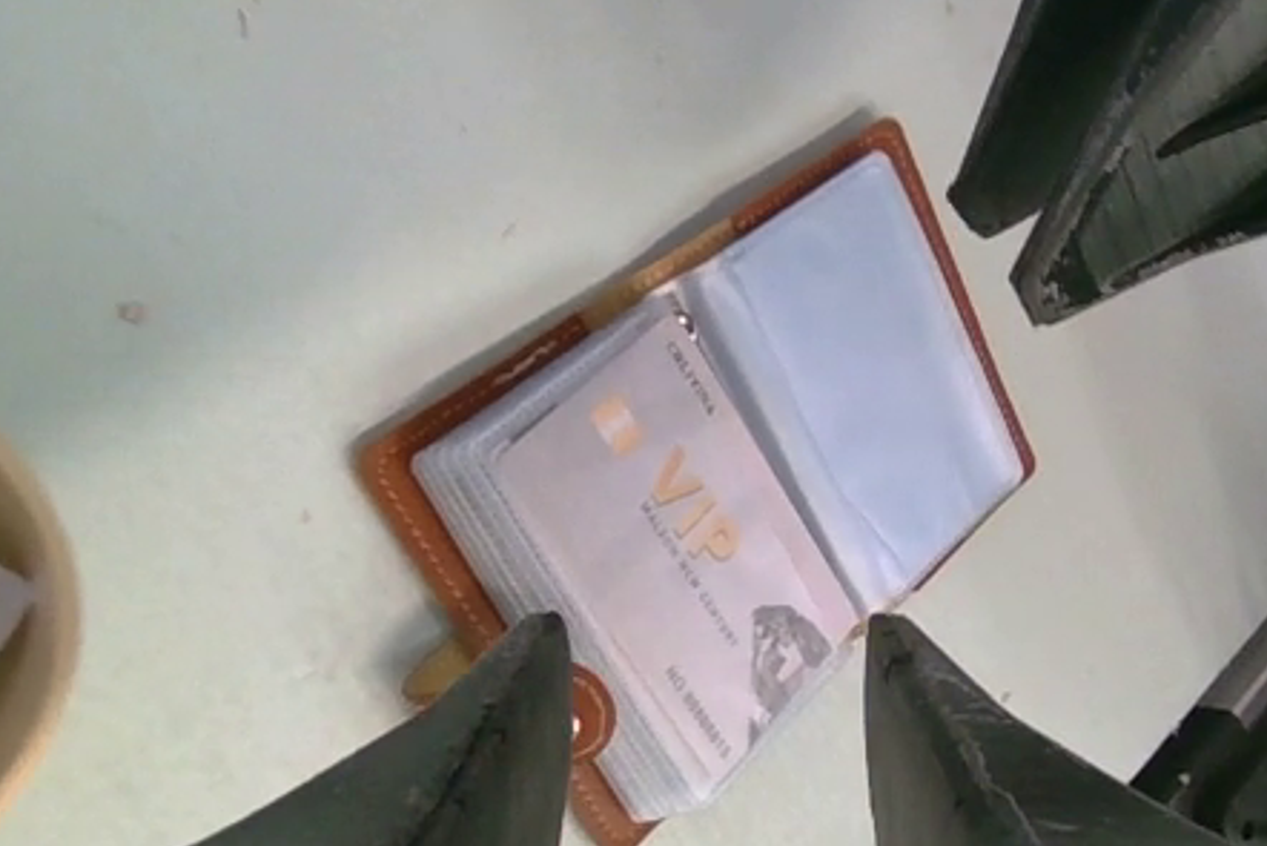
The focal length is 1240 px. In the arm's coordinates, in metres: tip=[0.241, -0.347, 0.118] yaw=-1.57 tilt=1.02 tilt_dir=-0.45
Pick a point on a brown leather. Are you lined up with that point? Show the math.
Brown leather: pixel (405, 440)
Spot straight below the gripper: (394, 586)
Error right in the image ≈ 0.002 m
Error up in the image ≈ 0.028 m
Image right, in the arm's axes = (cos(yaw), sin(yaw)) = (cos(-1.57), sin(-1.57)) = (0.001, -1.000)
Image up, in the arm's axes = (-sin(yaw), cos(yaw)) = (1.000, 0.001)
Move = error right * image right + error up * image up = 0.002 * (0.001, -1.000) + 0.028 * (1.000, 0.001) = (0.028, -0.002) m
New position = tip + move = (0.241, -0.347) + (0.028, -0.002) = (0.269, -0.349) m
Distance to move = sqrt(0.028^2 + (-0.002)^2) = 0.028 m
Lined up (within 0.02 m)? 0.028 >= 0.02, so no
